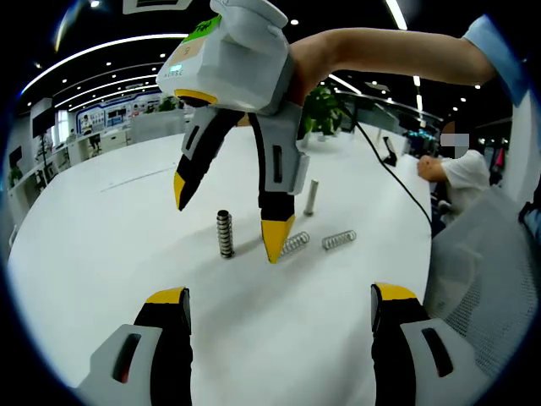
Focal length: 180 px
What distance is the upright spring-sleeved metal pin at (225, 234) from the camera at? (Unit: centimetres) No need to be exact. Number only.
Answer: 18
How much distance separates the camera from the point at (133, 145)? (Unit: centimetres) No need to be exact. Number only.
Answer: 67
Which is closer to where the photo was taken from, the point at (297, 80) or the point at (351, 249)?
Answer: point at (297, 80)
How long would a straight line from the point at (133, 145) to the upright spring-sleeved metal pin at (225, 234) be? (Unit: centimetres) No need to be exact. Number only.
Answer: 92
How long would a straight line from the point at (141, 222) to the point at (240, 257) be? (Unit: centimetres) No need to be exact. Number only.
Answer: 18
